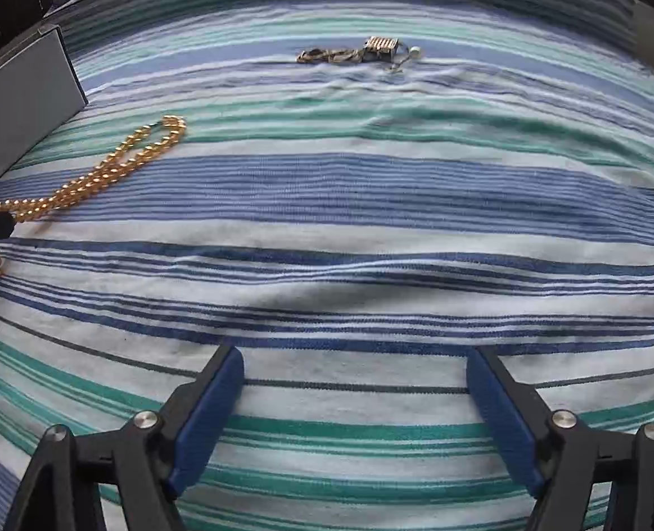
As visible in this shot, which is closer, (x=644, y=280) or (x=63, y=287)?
(x=644, y=280)

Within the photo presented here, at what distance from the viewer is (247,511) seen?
0.088 meters

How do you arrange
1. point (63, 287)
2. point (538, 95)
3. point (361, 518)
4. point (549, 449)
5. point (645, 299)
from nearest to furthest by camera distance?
point (549, 449), point (361, 518), point (645, 299), point (63, 287), point (538, 95)

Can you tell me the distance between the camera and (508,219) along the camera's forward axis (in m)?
0.146

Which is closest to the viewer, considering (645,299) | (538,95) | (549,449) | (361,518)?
(549,449)

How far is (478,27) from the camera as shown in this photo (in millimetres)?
306

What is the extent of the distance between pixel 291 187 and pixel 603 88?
334 mm

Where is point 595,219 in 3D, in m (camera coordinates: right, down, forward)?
(0.141, -0.023, 0.141)

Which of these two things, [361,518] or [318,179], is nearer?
[361,518]

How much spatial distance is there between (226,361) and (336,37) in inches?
12.26

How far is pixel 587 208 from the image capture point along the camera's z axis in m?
0.145

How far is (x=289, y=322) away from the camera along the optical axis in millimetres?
126

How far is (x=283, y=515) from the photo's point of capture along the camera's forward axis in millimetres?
87

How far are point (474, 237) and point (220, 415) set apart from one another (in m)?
0.122

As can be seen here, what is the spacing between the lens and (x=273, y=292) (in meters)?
0.132

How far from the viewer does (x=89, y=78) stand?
0.319 m

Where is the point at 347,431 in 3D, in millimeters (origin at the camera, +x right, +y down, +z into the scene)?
(6, 54, 103)

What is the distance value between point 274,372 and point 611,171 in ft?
0.752

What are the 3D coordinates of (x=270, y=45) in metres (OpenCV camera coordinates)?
(-0.060, -0.214, 0.285)

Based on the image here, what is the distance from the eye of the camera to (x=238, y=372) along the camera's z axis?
10.9 centimetres

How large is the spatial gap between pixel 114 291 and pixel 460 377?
15.0 centimetres

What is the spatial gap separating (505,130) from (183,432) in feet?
0.731

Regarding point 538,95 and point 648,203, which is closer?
point 648,203
